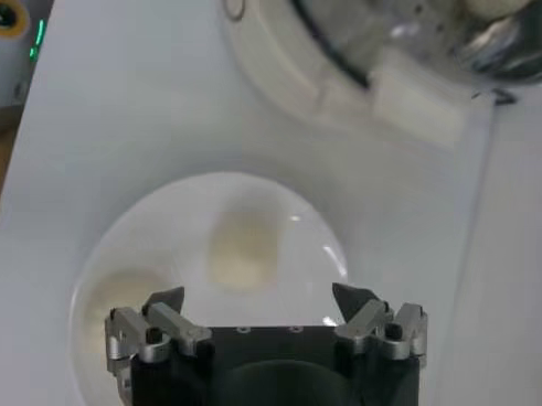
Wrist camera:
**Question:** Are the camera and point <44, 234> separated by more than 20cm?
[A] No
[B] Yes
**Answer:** [B]

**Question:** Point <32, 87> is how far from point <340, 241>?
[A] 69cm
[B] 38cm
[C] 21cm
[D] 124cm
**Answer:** [B]

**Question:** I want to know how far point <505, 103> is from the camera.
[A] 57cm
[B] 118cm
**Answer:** [A]

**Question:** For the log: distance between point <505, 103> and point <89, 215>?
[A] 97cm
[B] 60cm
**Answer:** [B]

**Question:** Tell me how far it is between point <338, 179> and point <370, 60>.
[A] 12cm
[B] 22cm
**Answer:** [B]

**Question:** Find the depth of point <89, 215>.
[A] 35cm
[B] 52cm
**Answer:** [A]

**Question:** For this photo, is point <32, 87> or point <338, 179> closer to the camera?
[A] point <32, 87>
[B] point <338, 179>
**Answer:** [A]

